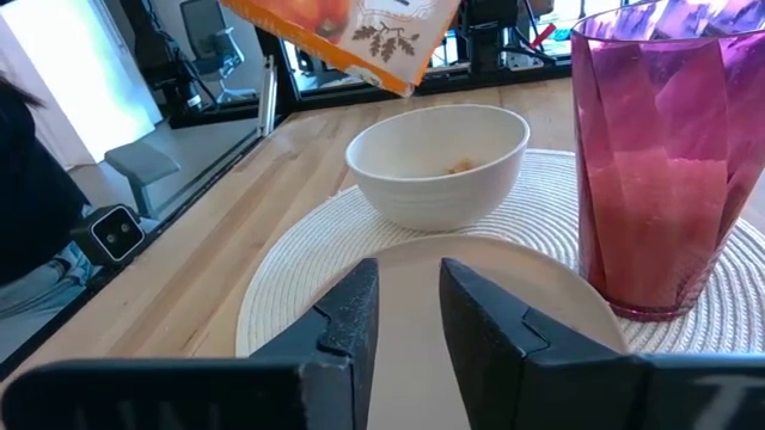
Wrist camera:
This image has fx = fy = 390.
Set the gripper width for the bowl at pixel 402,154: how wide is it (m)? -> 0.122 m
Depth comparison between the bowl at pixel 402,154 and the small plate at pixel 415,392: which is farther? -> the bowl
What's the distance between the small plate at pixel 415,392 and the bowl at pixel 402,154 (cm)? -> 23.3 cm
